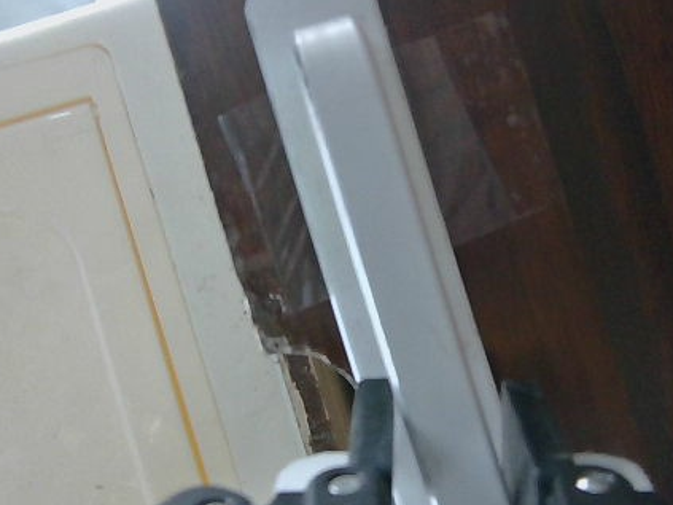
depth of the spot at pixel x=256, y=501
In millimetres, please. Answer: 286 mm
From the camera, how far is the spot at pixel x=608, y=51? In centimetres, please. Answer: 27.2 cm
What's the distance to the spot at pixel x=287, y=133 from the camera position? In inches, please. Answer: 6.5 in
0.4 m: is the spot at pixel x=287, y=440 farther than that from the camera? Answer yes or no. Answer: No
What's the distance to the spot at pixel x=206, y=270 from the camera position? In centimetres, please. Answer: 28.5 cm
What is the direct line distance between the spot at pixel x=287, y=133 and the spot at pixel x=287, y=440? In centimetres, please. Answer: 15.4 cm
